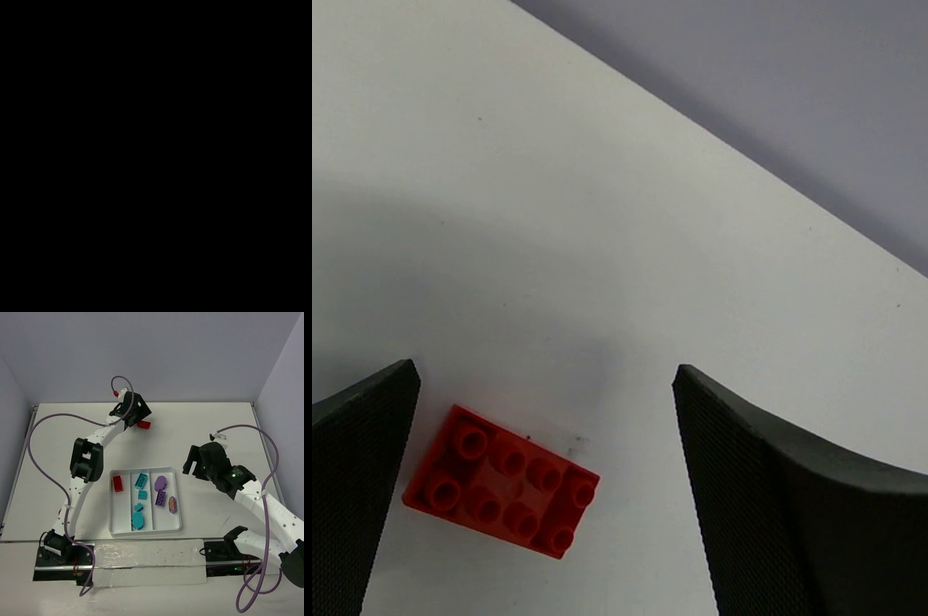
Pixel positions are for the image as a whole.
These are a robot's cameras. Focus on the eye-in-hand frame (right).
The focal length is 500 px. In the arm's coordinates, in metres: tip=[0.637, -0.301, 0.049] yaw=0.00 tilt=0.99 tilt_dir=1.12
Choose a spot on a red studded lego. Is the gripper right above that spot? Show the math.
Red studded lego: pixel (502, 482)
Going straight down, the gripper lands at: (501, 360)
Offset right in the image ≈ -0.007 m
Offset up in the image ≈ -0.036 m
Image right, in the arm's axes = (cos(yaw), sin(yaw)) = (cos(0.00), sin(0.00)) = (1.000, 0.000)
Image up, in the arm's axes = (-sin(yaw), cos(yaw)) = (0.000, 1.000)
Move = offset right × image right + offset up × image up = -0.007 × (1.000, 0.000) + (-0.036) × (0.000, 1.000) = (-0.007, -0.036) m
New position = tip + move = (0.637, -0.301) + (-0.007, -0.036) = (0.630, -0.337) m
Length of the move = √((-0.007)² + (-0.036)²) = 0.037 m
Lined up (within 0.02 m)? 0.037 ≥ 0.02, so no
